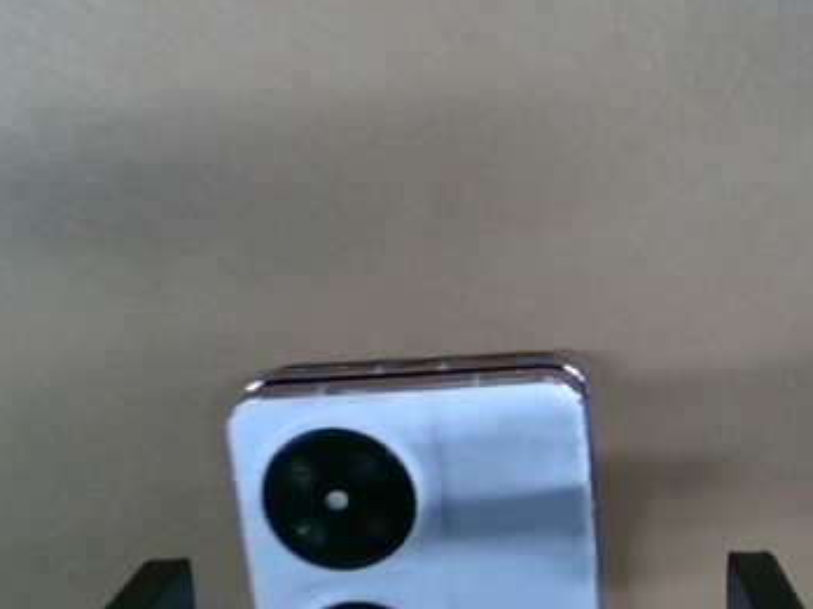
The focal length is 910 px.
Seen from the camera, the lilac phone at (419,554) lies at a depth of 182 mm.
The TCP must translate sideways to align with the lilac phone at (419,554), by 10 mm left.
